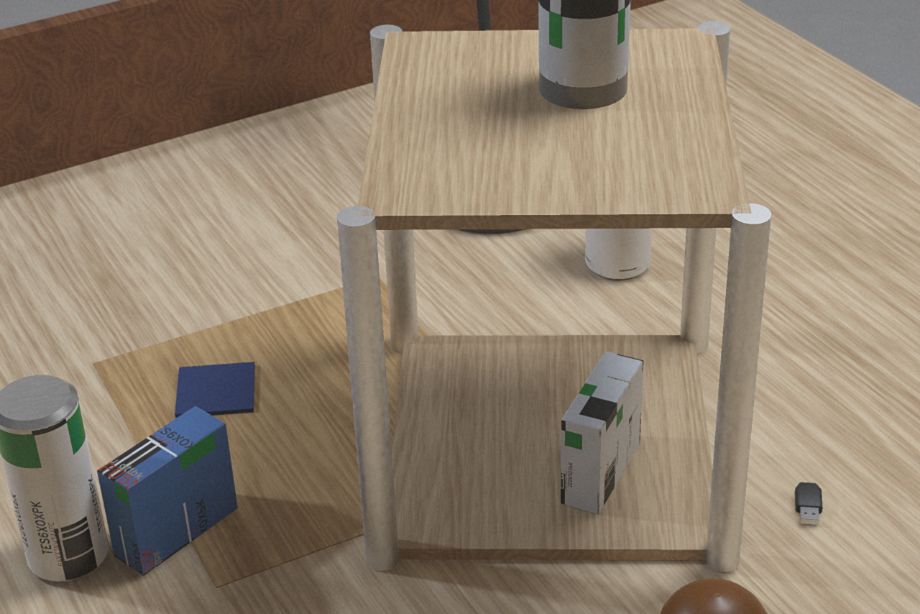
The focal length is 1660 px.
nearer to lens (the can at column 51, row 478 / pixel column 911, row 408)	can at column 51, row 478
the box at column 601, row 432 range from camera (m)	1.05
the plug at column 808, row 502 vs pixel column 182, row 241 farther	pixel column 182, row 241
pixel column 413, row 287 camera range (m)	1.23
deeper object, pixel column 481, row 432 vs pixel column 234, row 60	pixel column 234, row 60
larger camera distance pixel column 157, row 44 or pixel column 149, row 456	pixel column 157, row 44
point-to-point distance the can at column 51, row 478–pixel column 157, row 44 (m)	0.58
